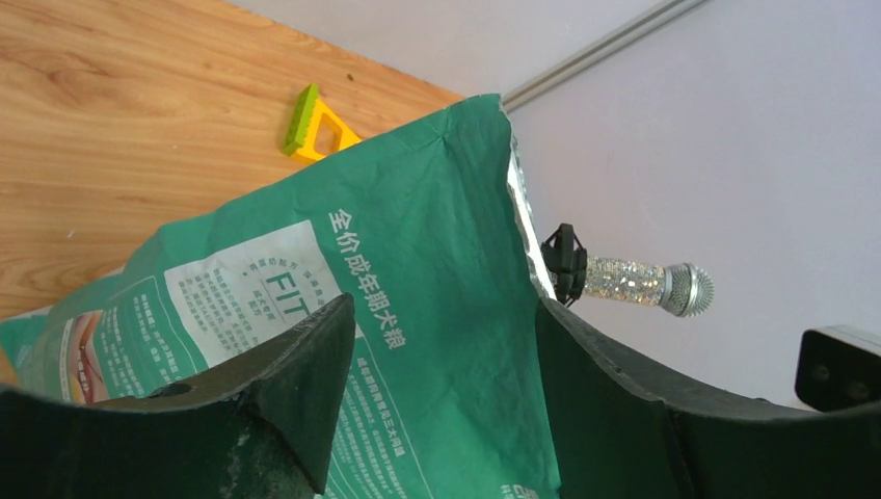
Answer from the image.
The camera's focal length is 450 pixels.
Along the camera's viewing axis, the glittery microphone is 41.2 cm out.
The horizontal offset in the image from the tool tip to the glittery microphone is 21.0 cm to the right.
